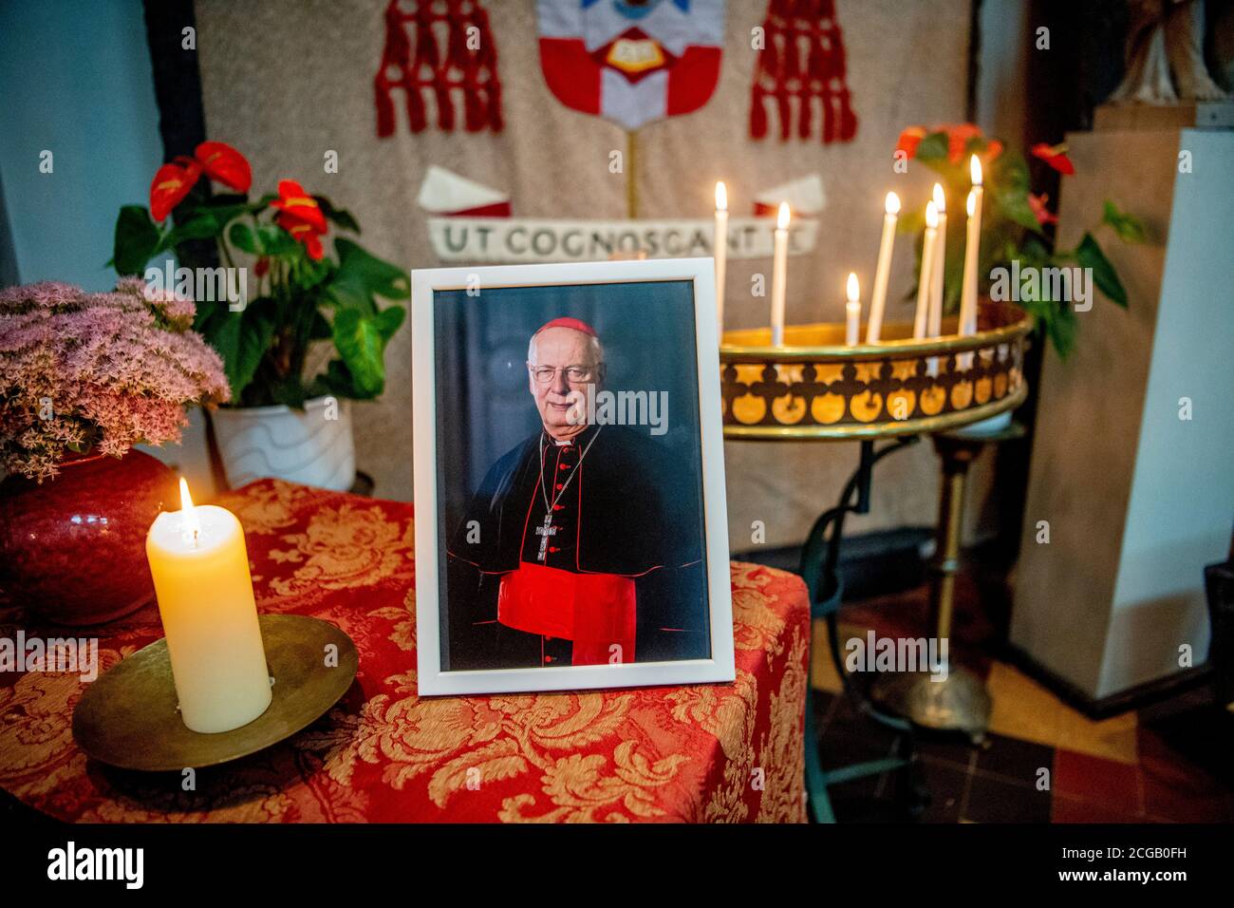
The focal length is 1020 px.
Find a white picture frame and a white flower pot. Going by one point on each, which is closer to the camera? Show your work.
White picture frame: at (430, 481), depth: about 72.2 cm
White flower pot: at (288, 444), depth: about 118.1 cm
Comparison: 72.2 < 118.1
Closer: white picture frame
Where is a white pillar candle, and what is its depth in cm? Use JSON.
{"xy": [208, 615], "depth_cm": 64.2}
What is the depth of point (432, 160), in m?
1.677
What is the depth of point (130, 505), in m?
0.797
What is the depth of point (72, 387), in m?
0.747
